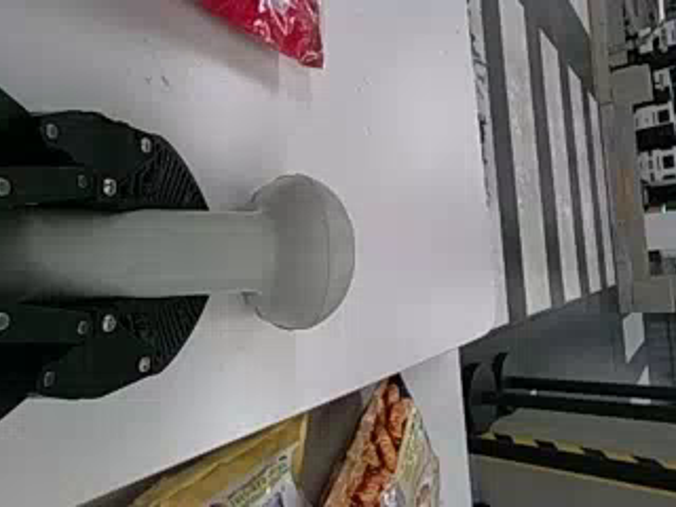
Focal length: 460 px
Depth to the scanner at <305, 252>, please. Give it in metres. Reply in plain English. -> From the lens, the scanner at <305, 252> is about 0.203 metres away.
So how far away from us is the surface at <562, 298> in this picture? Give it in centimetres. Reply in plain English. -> The camera is separated from the surface at <562, 298> by 351.8 centimetres.
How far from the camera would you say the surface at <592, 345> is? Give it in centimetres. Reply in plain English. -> From the lens, the surface at <592, 345> is about 421.0 centimetres away.
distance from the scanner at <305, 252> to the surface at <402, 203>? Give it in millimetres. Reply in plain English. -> The distance separating the scanner at <305, 252> and the surface at <402, 203> is roughly 184 millimetres.
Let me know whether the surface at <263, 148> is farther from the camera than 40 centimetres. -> No.
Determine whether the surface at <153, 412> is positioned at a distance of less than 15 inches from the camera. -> Yes.
